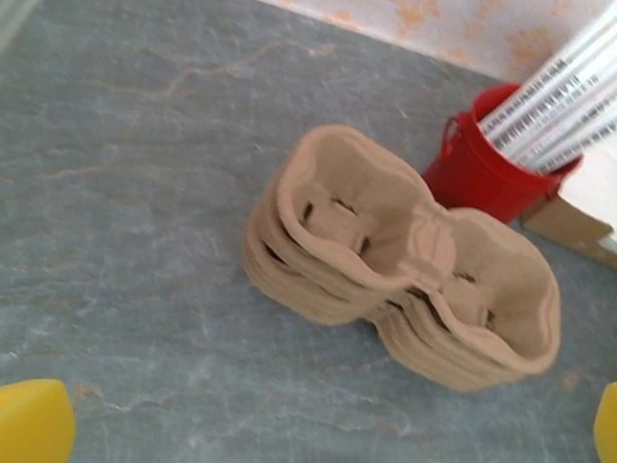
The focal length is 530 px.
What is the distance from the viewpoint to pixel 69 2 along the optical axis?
51.3 cm

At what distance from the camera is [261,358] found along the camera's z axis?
397 mm

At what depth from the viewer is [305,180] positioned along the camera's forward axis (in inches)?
12.77

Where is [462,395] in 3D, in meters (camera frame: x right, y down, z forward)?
(0.121, 0.129, 0.419)

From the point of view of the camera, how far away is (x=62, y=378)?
0.360 m

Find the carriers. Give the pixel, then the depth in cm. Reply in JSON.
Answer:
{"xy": [399, 274], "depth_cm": 32.8}

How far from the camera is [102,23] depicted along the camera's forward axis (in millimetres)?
510

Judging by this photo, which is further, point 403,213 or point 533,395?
point 533,395

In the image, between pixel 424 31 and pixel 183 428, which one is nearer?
pixel 183 428

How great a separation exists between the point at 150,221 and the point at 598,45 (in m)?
0.373

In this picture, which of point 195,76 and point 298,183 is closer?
point 298,183

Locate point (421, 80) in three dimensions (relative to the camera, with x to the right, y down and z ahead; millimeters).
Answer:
(125, -167, 578)

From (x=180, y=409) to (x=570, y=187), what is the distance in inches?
14.99

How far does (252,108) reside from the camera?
503 millimetres

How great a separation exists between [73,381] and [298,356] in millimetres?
154

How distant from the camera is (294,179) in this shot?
316 mm

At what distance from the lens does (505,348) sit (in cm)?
32.6

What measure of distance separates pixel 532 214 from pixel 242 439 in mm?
328
